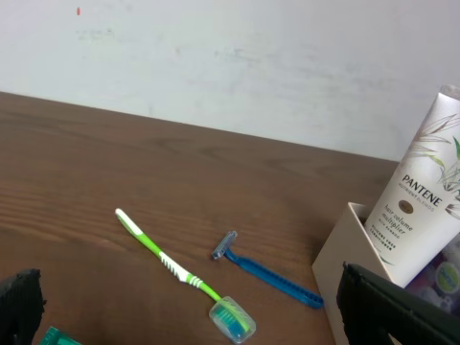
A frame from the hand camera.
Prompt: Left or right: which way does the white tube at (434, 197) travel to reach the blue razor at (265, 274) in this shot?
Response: left

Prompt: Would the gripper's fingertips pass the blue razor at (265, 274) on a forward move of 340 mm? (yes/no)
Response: yes

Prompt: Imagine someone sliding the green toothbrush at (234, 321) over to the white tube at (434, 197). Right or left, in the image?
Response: right

